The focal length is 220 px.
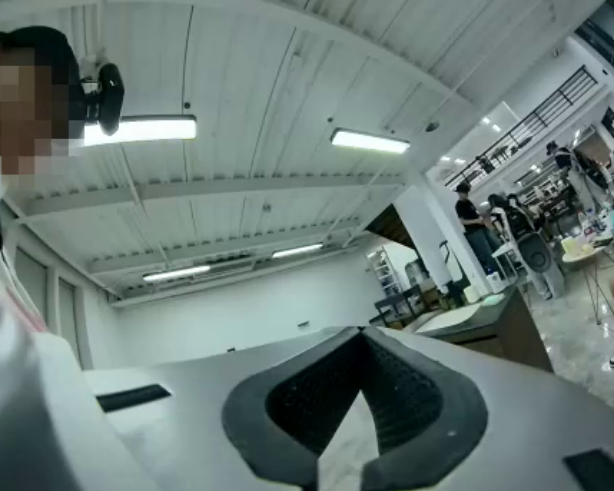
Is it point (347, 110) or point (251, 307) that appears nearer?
point (347, 110)

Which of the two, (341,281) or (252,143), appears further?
(341,281)

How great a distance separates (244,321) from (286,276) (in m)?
1.465

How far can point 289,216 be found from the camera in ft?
13.306

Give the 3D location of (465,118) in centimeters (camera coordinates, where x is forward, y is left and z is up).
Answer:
(233.0, -231.7, 192.6)

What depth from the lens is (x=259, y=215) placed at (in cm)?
364.8

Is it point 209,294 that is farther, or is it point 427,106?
point 209,294

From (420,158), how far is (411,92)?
5.270 ft

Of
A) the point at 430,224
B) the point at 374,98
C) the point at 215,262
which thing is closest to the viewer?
the point at 374,98

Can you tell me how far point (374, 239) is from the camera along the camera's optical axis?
214.44 inches

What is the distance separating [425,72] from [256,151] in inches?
77.82

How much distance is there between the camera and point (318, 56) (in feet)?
4.621

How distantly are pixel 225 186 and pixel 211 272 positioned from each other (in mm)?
2776

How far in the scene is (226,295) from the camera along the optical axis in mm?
5134

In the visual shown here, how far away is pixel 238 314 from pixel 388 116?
4959 mm

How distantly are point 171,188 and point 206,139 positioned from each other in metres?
0.772

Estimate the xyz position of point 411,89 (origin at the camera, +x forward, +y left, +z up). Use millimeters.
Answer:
(1889, -1117, 1792)

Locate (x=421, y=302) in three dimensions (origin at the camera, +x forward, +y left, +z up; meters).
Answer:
(4.073, -2.343, -1.268)

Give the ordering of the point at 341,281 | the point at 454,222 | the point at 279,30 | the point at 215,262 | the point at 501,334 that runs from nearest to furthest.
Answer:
the point at 501,334 → the point at 279,30 → the point at 454,222 → the point at 215,262 → the point at 341,281

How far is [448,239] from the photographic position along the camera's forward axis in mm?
3097

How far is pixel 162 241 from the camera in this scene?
3355 millimetres

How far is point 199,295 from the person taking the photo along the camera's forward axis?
4.968m

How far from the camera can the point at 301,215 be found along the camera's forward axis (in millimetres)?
4166
